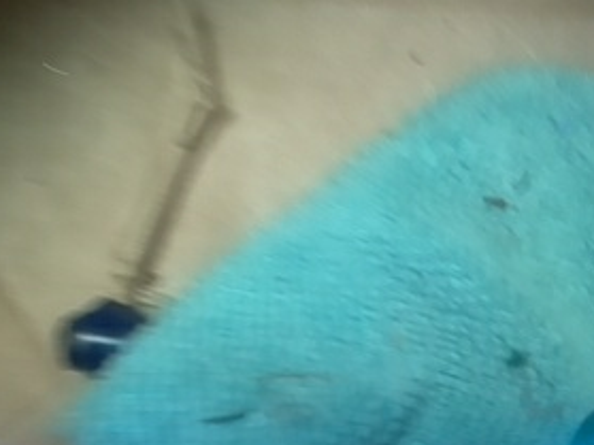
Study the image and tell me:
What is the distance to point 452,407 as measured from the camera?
11.0cm

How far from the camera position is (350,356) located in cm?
11.2

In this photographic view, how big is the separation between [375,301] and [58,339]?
0.056 m

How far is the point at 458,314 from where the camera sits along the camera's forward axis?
0.366 ft

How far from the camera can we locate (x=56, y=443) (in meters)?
0.119

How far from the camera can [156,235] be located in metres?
0.123

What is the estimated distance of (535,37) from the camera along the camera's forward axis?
12.0 centimetres

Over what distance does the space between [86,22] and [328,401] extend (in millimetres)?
83

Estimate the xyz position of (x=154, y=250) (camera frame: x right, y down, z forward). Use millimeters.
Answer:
(-25, 5, 123)

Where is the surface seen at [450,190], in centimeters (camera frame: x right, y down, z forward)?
(2.5, -0.5, 11.7)

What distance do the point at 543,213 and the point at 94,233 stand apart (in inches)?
3.01

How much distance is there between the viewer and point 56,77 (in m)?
0.131

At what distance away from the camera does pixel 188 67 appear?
128 millimetres

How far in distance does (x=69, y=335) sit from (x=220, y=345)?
0.091 ft

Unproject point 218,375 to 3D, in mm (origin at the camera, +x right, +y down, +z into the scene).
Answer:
(-13, 25, 115)

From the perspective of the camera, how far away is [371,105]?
122 mm

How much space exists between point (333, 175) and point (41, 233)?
2.14 inches
